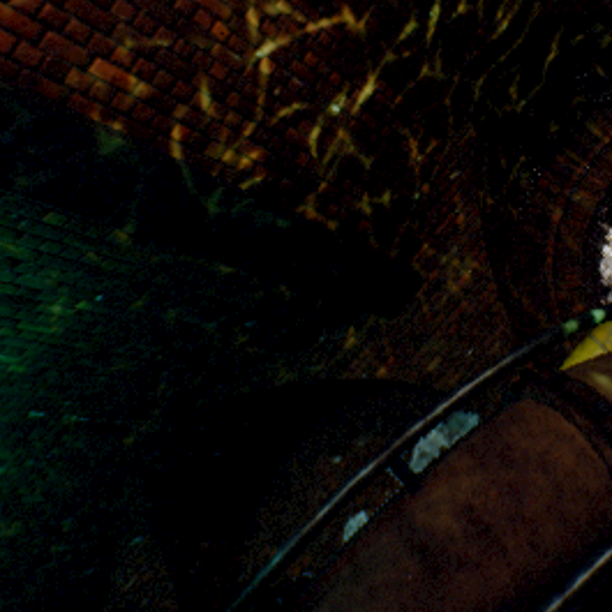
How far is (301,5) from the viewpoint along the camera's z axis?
5087 mm

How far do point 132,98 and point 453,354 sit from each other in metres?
4.45

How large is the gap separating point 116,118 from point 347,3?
186cm

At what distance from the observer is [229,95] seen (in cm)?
518

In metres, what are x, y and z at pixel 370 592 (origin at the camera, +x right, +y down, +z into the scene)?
(0.36, 1.37, 3.92)

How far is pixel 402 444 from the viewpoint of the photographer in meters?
4.03

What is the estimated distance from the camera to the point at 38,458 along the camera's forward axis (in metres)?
7.26

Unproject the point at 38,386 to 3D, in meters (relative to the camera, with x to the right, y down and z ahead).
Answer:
(-2.00, 0.56, 6.62)

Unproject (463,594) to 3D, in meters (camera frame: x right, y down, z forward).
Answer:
(0.78, 1.35, 3.73)

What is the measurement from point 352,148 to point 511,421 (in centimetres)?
296

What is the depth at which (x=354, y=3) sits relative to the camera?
5.32 meters

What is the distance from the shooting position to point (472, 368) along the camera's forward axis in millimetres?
7832

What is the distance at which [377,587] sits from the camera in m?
3.91

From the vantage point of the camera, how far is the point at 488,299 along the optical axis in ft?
25.1

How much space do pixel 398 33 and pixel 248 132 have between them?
150 centimetres

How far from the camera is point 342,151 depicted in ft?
20.1
